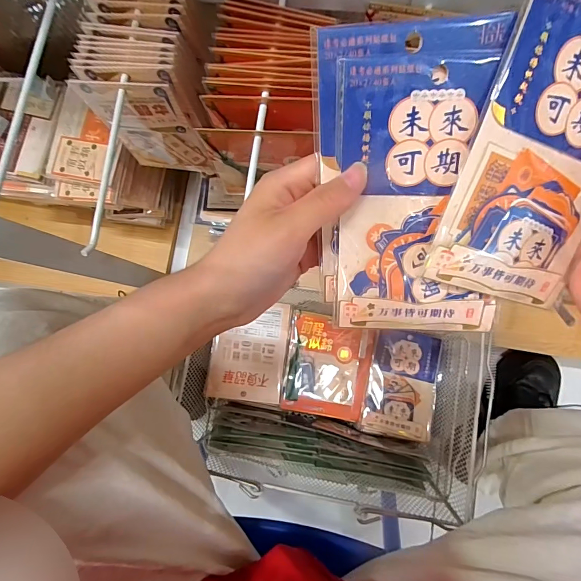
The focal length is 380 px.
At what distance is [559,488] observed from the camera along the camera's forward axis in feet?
1.161

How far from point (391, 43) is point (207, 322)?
169 millimetres

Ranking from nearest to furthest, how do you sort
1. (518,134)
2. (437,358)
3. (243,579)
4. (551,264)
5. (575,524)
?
(518,134) → (551,264) → (575,524) → (243,579) → (437,358)

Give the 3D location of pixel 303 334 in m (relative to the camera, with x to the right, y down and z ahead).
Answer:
(0.019, 0.062, 0.528)

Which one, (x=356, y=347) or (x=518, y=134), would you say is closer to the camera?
(x=518, y=134)

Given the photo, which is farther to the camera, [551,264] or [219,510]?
[219,510]

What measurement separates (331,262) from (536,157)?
11.5cm

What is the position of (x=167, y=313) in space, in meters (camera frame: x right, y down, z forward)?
(-0.067, 0.013, 0.206)

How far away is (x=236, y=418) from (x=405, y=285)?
396mm

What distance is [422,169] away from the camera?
0.641 feet

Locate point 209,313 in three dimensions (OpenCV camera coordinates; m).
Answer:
(-0.045, 0.013, 0.209)

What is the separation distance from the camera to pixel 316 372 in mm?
526

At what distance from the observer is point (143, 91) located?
0.321 meters

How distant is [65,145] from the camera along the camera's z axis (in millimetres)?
491

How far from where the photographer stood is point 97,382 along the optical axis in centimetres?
21.2

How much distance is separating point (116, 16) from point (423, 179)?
0.314 meters

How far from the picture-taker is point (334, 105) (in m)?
0.189

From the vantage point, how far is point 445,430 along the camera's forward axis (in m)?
0.549

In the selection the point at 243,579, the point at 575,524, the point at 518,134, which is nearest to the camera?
the point at 518,134

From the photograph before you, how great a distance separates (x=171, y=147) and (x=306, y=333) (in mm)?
290

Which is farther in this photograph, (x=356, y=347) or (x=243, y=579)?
(x=356, y=347)

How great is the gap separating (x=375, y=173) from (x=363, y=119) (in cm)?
2.7

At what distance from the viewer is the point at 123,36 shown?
0.321 meters
